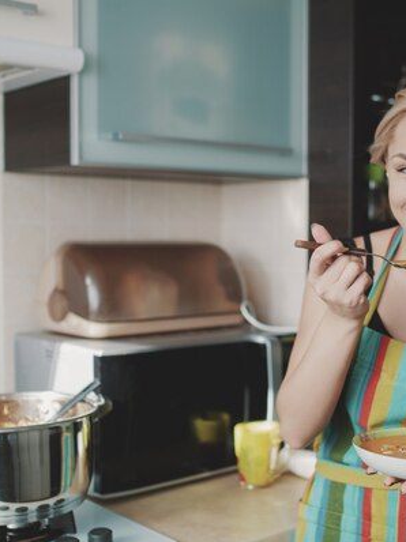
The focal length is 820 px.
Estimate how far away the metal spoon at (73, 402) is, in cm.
144.9
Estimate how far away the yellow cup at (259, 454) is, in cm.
170.0
